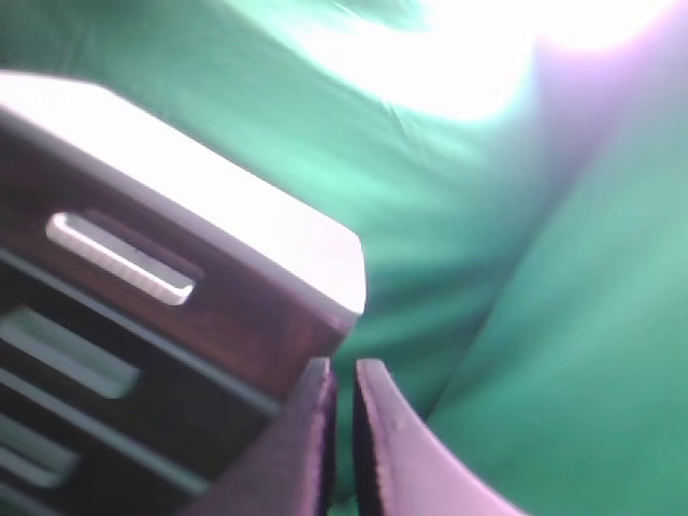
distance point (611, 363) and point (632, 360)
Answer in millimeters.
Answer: Approx. 20 mm.
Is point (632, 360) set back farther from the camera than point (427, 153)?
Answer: No.
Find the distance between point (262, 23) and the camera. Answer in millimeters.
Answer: Approx. 530 mm.
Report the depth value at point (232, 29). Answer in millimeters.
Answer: Approx. 532 mm.
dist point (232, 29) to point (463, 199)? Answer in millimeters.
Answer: Approx. 300 mm.
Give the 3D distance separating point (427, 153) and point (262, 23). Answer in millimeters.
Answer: Approx. 214 mm.
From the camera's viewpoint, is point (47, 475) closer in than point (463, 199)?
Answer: Yes.
